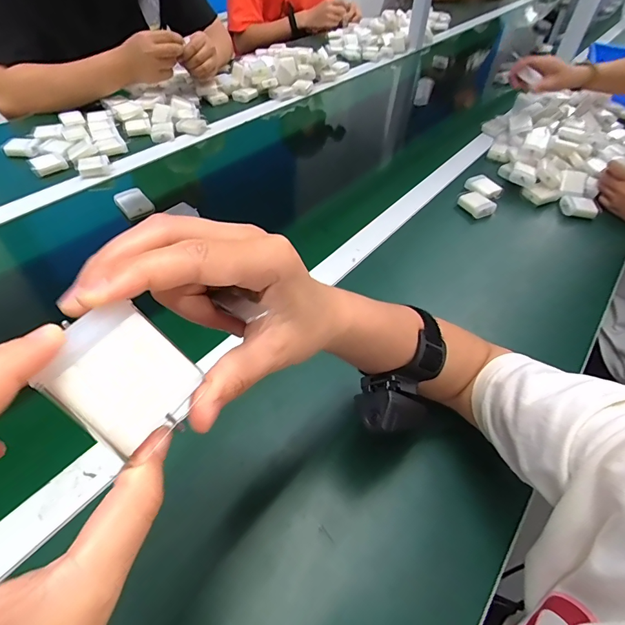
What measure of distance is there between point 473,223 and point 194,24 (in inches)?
38.57

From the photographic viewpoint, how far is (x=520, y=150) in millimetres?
731

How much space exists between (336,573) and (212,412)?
0.798 ft

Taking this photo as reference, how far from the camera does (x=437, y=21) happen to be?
1.50 m

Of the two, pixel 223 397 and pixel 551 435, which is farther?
pixel 551 435

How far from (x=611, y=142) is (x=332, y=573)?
96.8 cm

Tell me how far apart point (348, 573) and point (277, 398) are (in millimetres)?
160

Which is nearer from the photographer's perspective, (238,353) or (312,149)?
(238,353)

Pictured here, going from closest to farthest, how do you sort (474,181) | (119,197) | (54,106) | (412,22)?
(119,197) → (474,181) → (54,106) → (412,22)

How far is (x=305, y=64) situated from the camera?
1.02 m

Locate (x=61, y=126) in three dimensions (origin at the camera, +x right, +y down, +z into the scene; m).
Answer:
(-0.492, -0.363, 0.765)

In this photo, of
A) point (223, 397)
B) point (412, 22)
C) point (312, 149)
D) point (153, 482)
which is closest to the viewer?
point (153, 482)

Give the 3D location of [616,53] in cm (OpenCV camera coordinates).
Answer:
(91.2, -77.6, 117.4)

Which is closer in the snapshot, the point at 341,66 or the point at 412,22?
the point at 341,66

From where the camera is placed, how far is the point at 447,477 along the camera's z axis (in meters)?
0.36

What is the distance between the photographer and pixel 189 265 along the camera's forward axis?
153 millimetres

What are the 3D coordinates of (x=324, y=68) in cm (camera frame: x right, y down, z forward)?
(3.1, -63.6, 102.2)

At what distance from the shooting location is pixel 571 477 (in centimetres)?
24.9

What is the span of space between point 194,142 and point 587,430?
77.9 cm

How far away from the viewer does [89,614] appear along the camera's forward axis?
4.55 inches

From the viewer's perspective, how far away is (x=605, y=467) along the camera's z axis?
23.0 centimetres

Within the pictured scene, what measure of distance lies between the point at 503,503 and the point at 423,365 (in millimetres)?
160

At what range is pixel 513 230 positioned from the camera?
0.63 m
